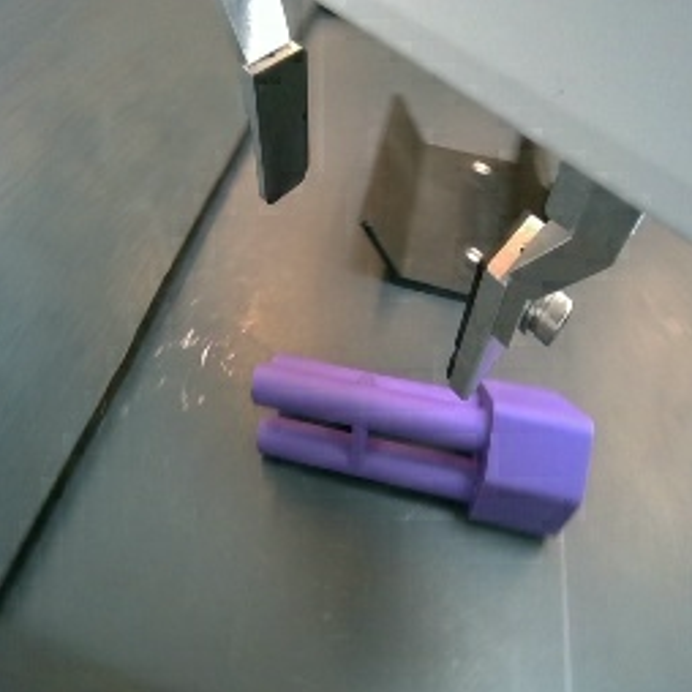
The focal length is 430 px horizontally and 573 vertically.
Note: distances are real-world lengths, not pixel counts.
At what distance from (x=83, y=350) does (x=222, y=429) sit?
0.271 feet

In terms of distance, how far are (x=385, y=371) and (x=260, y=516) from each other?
95 millimetres

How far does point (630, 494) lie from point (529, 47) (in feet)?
0.719

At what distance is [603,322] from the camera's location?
27.7cm

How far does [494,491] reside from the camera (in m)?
0.188

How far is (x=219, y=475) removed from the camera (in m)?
0.223

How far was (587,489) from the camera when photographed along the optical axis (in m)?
0.224

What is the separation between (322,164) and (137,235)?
0.153 meters

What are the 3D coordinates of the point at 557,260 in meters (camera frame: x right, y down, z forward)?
(0.046, -0.014, 0.093)

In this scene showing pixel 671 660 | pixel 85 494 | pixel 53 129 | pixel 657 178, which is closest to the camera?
pixel 657 178

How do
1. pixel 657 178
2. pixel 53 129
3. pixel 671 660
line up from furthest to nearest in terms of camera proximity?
pixel 53 129, pixel 671 660, pixel 657 178

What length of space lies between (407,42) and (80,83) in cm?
26.9

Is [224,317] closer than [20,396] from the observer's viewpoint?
No

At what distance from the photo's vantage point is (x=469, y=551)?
8.17 inches

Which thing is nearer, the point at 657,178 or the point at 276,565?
the point at 657,178

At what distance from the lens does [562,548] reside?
0.209 m

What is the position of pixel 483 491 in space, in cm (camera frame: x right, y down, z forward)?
(6.1, 4.8, 18.9)

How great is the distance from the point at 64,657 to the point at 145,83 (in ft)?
0.877

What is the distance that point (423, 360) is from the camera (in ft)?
0.853

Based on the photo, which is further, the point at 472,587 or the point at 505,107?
the point at 472,587

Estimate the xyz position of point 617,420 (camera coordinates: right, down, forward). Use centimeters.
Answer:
(15.4, 3.2, 24.3)

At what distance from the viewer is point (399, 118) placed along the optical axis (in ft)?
1.059

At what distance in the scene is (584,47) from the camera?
60 mm
